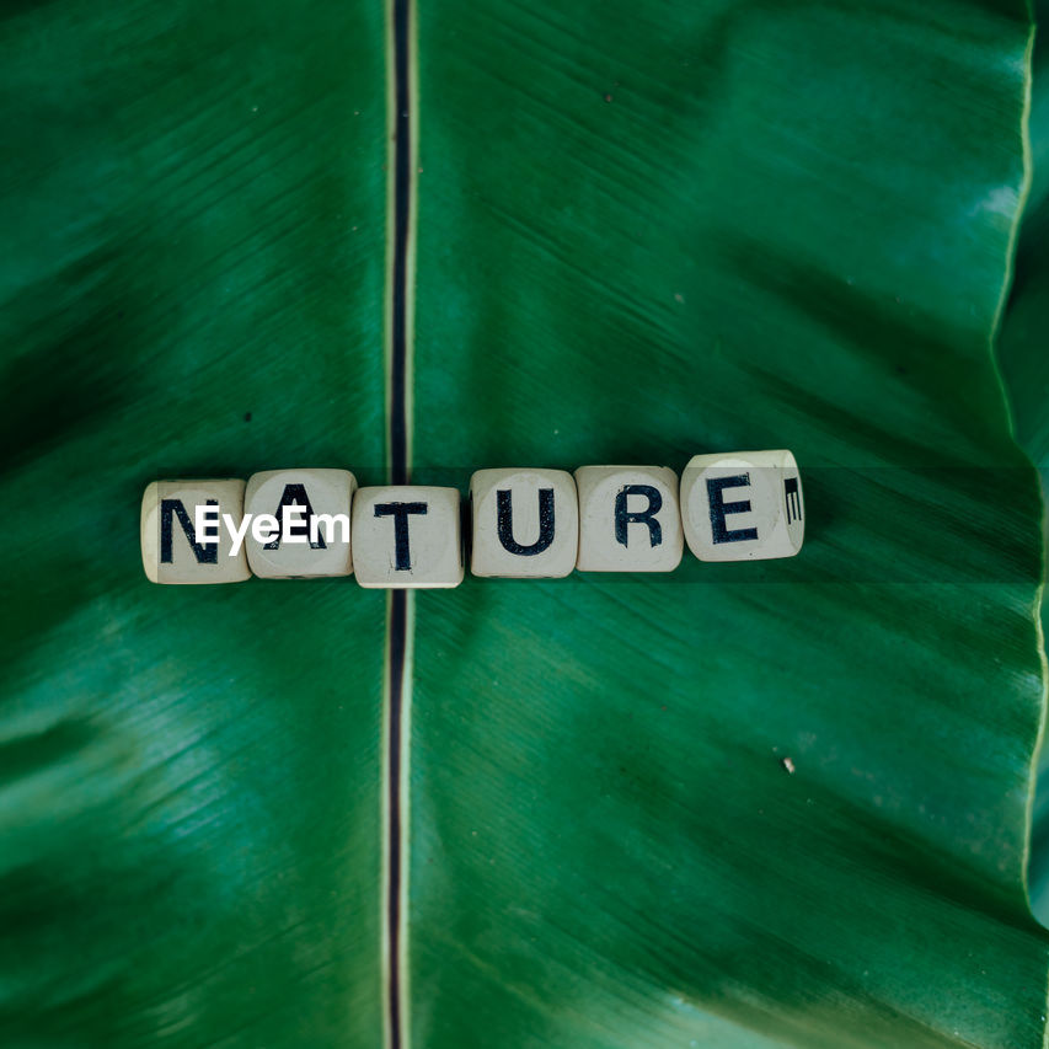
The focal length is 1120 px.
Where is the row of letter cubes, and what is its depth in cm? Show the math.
Position in the image: (496, 531)
Edge pixels: (142, 536), (798, 508)
Size in pixels = sqrt((798 - 142)^2 + (536 - 508)^2) = 657 px
Physical size: about 6.2 cm
Distance from the camera = focal length * physical size / size in pixels = 1120 * 6.2 / 657 = 10.6 cm
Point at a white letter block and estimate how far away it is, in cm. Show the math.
Position in the image: (743, 506)
Edge pixels: (684, 506), (802, 504)
Size in pixels = sqrt((802 - 684)^2 + (506 - 504)^2) = 118 px
Physical size: about 1.1 cm
Distance from the camera = focal length * physical size / size in pixels = 1120 * 1.1 / 118 = 10.4 cm
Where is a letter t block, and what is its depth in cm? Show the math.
Position in the image: (406, 538)
Edge pixels: (349, 528), (459, 547)
Size in pixels = sqrt((459 - 349)^2 + (547 - 528)^2) = 112 px
Physical size: about 1.0 cm
Distance from the camera = focal length * physical size / size in pixels = 1120 * 1.0 / 112 = 10.0 cm
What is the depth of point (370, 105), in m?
0.104
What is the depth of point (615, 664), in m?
0.109
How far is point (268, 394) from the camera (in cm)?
10.8
